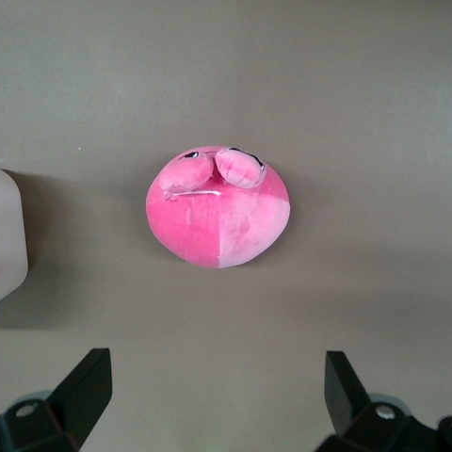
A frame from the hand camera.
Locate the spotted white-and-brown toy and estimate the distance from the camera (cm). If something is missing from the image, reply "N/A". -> N/A
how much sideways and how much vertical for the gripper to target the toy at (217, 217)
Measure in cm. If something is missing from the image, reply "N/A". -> 1.8 to the left, 4.3 up
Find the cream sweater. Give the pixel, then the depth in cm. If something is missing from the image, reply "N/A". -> N/A
